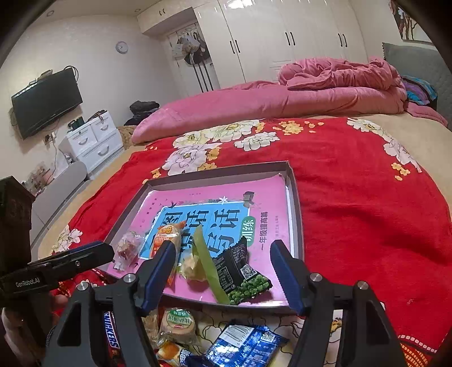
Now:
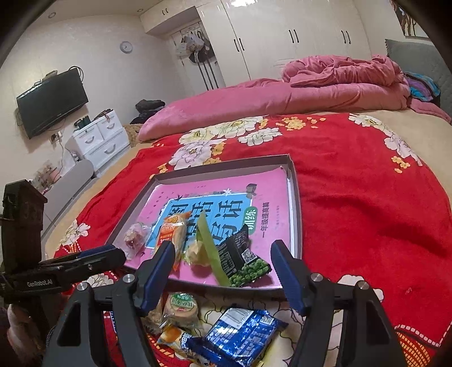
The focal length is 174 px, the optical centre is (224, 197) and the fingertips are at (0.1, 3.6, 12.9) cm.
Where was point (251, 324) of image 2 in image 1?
[251, 342]
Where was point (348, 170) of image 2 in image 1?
[348, 177]
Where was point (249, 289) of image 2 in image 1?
[249, 306]
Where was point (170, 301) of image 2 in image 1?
[167, 317]
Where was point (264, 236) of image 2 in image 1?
[263, 248]
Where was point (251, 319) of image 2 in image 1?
[251, 336]
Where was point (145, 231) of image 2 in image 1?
[137, 241]
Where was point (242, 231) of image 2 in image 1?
[240, 244]
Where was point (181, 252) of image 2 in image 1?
[176, 265]
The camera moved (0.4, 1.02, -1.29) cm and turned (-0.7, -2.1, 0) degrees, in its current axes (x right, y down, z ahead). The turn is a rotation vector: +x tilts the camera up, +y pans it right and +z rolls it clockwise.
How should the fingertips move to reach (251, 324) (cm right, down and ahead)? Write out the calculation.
Same point in image 1: (251, 342)
Lens distortion: too large to triangulate
Depth by eye: about 12.1 cm
Right of the camera: about 2.4 cm
Down from the camera: about 11.0 cm
Offset = (right, down, depth) - fingertips = (2.4, 11.0, 12.1) - (0.1, 3.6, 12.9) = (2.3, 7.4, -0.8) cm
Is that point where the fingertips would close? no
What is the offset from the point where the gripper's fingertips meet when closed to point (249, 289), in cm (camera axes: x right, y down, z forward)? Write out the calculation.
Same point in image 1: (249, 306)
Lens distortion: too large to triangulate
Depth by eye: about 13.8 cm
Right of the camera: about 2.3 cm
Down from the camera: about 8.2 cm
Offset = (right, down, depth) - fingertips = (2.3, 8.2, 13.8) - (0.1, 3.6, 12.9) = (2.2, 4.6, 0.9) cm
Is that point where the fingertips would close? no
